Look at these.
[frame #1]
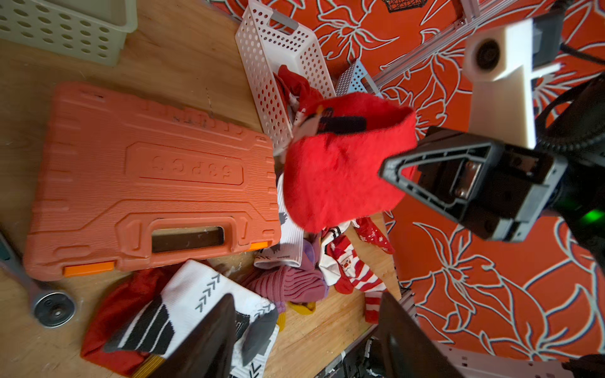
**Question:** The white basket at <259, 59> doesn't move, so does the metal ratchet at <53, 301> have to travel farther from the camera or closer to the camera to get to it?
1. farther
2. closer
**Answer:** 1.

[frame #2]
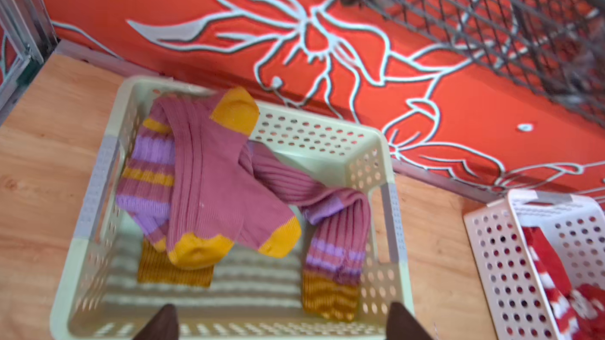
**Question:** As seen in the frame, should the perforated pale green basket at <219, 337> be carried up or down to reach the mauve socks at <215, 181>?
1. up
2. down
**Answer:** 1.

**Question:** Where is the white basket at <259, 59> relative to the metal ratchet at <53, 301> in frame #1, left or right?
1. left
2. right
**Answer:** 2.

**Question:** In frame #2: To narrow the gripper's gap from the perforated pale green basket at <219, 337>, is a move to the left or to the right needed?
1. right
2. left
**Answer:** 2.

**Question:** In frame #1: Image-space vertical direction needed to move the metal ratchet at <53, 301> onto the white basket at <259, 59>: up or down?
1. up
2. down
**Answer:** 1.

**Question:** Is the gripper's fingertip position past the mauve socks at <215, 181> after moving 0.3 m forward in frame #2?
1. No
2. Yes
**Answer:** 2.

